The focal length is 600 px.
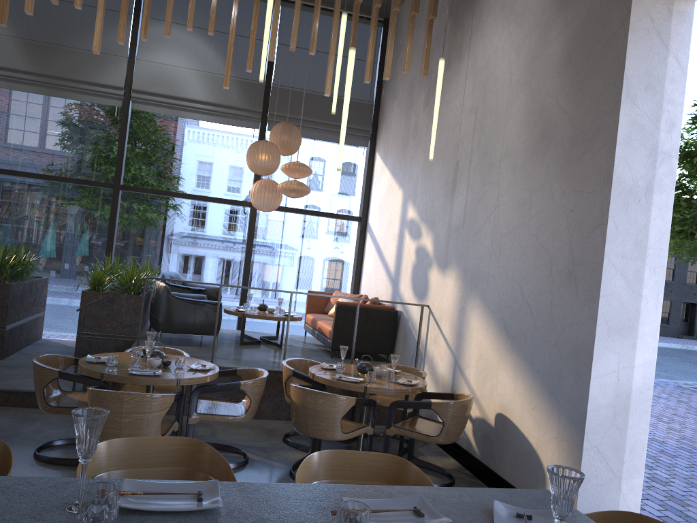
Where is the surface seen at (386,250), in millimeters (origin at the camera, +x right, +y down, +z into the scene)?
(558, -153, 8754)

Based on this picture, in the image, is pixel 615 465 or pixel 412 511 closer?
pixel 412 511

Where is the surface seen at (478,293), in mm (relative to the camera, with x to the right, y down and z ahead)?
(1239, 302, 5767)

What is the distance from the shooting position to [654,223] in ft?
13.5

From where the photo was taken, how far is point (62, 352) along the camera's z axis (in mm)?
7974

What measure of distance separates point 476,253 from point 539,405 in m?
1.79

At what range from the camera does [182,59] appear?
9283 mm

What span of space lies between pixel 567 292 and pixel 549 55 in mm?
2021

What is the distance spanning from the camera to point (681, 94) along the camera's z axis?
4.15 m

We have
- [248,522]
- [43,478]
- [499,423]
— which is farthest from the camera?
[499,423]

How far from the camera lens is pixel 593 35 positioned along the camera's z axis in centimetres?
442

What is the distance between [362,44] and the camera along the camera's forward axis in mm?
9961

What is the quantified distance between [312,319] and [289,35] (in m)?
4.57

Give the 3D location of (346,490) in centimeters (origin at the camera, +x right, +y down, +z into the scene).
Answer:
(0, 65, 170)

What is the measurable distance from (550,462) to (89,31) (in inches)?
336

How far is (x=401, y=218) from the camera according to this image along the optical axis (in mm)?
8259

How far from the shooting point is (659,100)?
4111 millimetres

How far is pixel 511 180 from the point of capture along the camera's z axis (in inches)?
212

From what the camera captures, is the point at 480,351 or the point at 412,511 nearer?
the point at 412,511

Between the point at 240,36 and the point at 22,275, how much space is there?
189 inches

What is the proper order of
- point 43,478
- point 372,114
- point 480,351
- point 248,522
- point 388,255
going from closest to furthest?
point 248,522 < point 43,478 < point 480,351 < point 388,255 < point 372,114

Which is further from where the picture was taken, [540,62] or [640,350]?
[540,62]

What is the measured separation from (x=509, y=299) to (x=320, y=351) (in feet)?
11.8
